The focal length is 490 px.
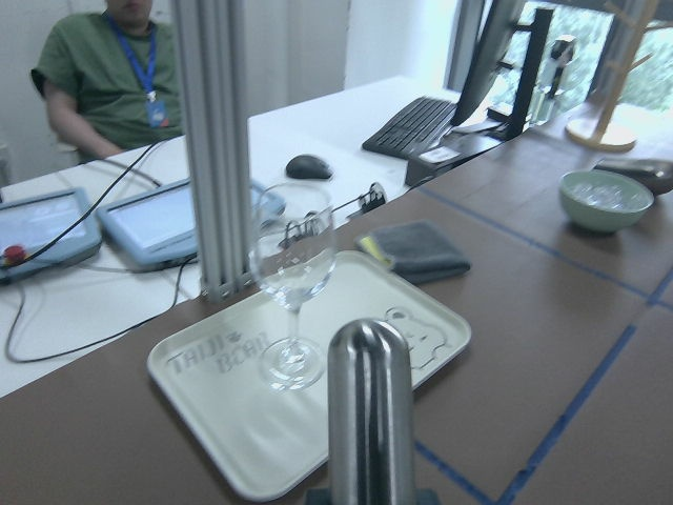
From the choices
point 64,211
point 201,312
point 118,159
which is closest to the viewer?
point 201,312

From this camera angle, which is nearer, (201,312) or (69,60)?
(201,312)

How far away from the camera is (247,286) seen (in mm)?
632

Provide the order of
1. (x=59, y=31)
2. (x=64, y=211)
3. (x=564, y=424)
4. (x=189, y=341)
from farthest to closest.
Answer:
(x=59, y=31)
(x=64, y=211)
(x=189, y=341)
(x=564, y=424)

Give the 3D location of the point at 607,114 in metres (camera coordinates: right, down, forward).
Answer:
(0.569, -0.297, 1.028)

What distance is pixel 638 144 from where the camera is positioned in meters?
1.08

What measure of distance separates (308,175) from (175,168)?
30.4cm

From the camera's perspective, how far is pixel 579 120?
3.744ft

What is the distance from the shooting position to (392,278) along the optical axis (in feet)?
2.12

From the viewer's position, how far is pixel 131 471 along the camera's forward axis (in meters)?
0.43

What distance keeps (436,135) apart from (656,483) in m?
0.91

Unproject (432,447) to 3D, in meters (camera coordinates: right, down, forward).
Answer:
(0.088, 0.177, 0.451)

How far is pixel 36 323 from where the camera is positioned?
662 millimetres

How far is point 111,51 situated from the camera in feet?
4.36

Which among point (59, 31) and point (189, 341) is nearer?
point (189, 341)

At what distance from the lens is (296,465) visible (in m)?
0.43

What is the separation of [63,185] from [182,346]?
63.4 cm

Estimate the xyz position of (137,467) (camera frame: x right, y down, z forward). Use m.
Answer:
(-0.178, 0.190, 0.436)

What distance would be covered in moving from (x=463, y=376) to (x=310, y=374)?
6.46 inches

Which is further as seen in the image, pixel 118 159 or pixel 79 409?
pixel 118 159

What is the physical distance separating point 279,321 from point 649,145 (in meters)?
0.95

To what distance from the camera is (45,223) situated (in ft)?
2.78

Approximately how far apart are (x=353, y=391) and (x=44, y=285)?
0.74 metres
